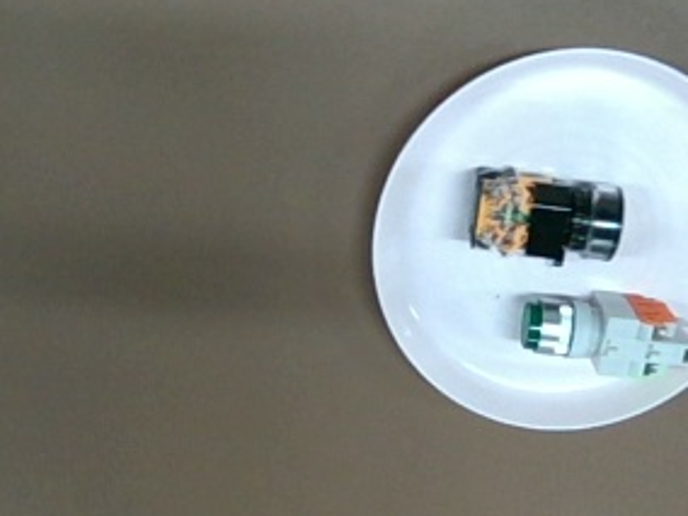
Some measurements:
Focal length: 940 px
How much is the distance from the point at [677, 468] to the point at [207, 102]?
Options: 4.2in | 11.9in | 7.1in
Answer: 11.9in
How much is the distance from the point at [514, 350] to the point at [417, 98]?
Options: 5.2in | 3.4in
Answer: 5.2in
How much is the distance from the point at [551, 158] to the point at [224, 73]?
Options: 6.0in | 0.9in | 1.7in | 3.2in
Answer: 6.0in
Does the point at [224, 73] lie beyond 10in of the camera?
Options: Yes | No
Answer: Yes
Depth of the point at [677, 468] from the viewer?
Options: 18.9in | 41.2in
Answer: 18.9in
